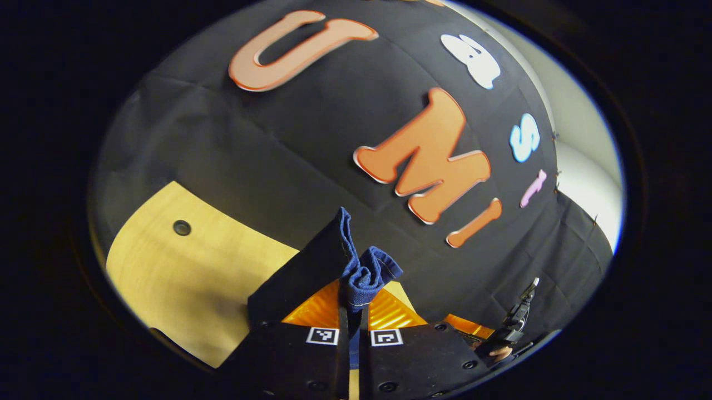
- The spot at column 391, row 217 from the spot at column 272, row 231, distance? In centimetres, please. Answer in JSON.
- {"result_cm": 40.5}
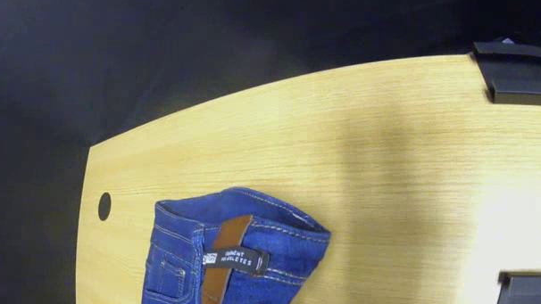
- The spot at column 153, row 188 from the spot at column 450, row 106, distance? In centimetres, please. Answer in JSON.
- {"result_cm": 36.2}
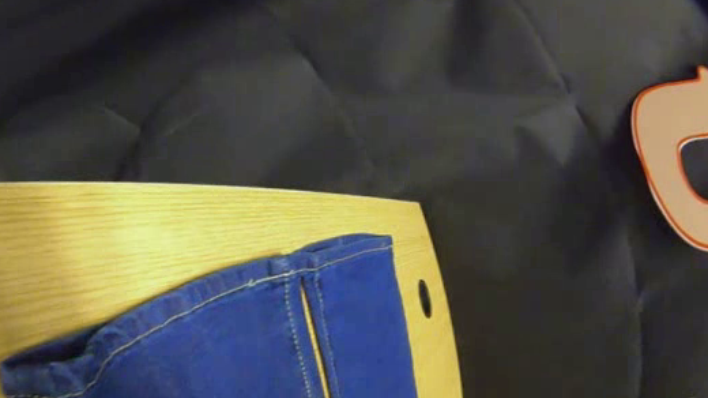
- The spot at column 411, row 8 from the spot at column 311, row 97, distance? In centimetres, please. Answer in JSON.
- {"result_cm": 25.6}
